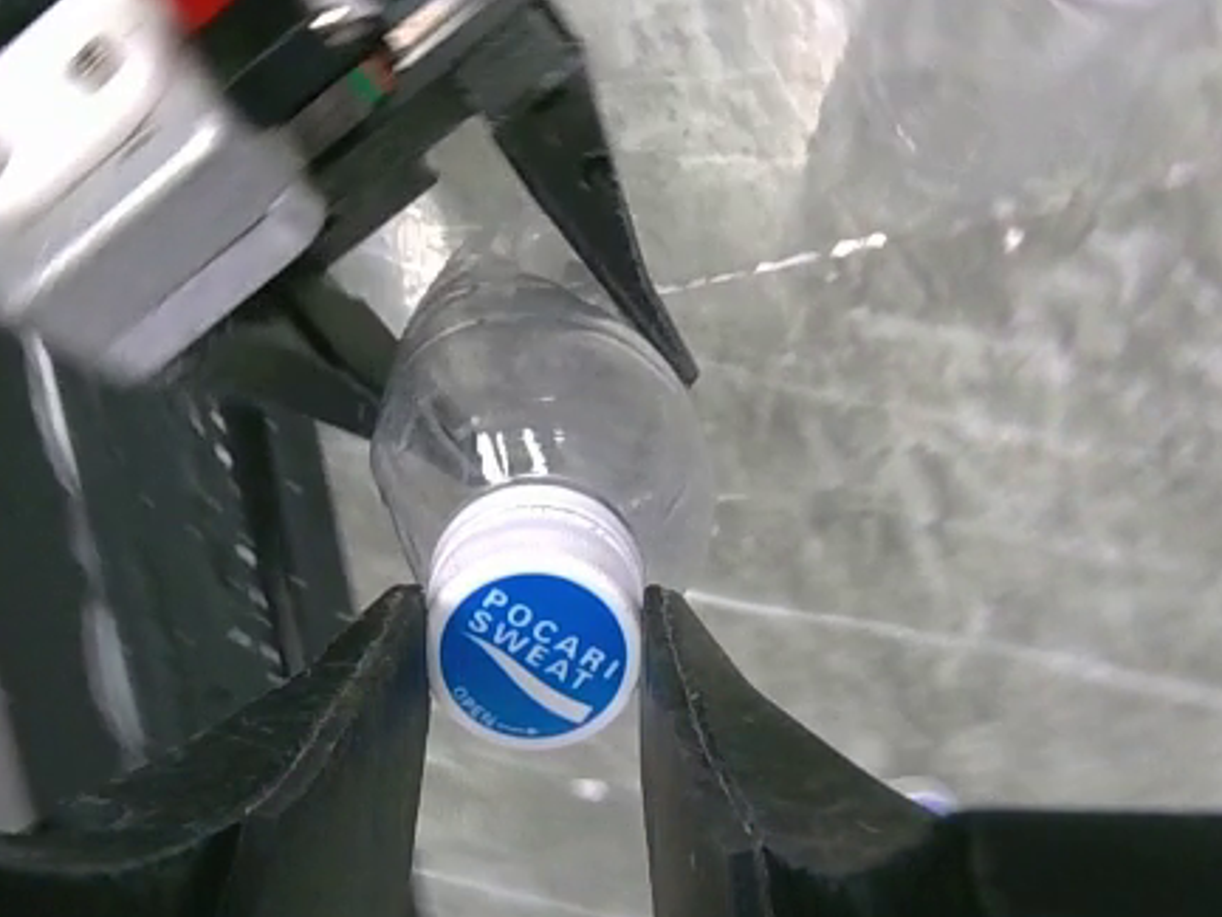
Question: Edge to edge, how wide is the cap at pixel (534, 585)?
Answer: 2.6 cm

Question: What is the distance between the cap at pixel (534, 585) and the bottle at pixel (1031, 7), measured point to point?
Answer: 15.2 cm

